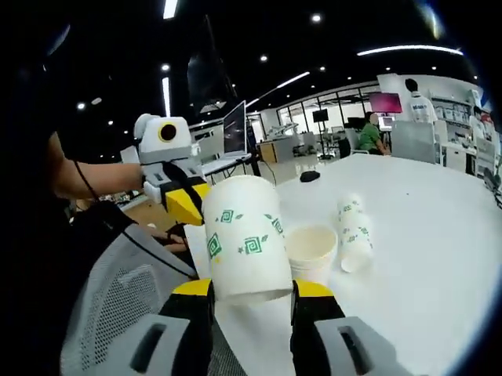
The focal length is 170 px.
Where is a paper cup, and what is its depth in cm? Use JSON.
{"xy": [245, 239], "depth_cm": 11.0}
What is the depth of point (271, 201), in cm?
13.6
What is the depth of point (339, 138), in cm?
399.8
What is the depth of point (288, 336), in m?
0.157
